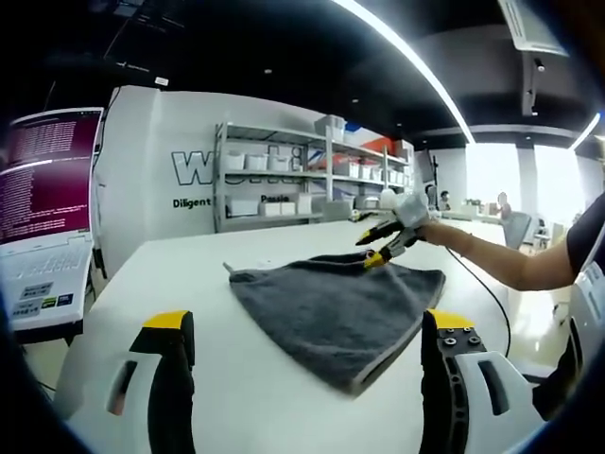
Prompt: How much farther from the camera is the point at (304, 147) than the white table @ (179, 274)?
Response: Roughly 9.4 ft

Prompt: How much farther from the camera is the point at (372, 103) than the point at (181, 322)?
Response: Roughly 10.0 ft

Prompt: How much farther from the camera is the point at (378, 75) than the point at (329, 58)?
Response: Roughly 1.1 ft

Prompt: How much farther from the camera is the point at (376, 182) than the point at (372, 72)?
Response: Roughly 4.9 ft

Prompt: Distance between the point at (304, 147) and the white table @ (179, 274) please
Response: Roughly 10.6 ft

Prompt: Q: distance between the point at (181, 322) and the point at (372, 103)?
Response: Roughly 13.3 ft

